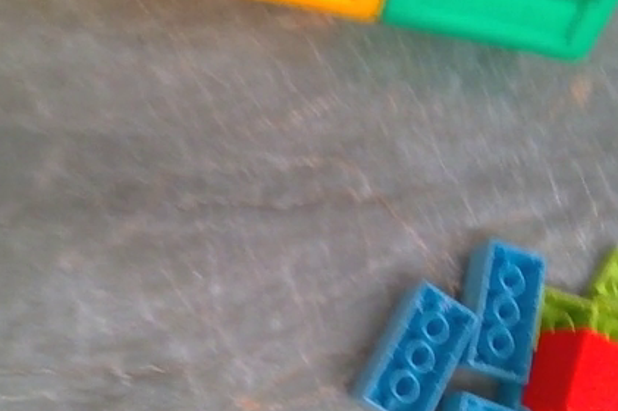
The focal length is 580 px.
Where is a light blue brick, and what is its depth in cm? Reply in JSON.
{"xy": [504, 281], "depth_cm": 29.4}
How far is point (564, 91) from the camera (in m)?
0.342
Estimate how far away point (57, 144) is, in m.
0.272
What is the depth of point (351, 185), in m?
0.301
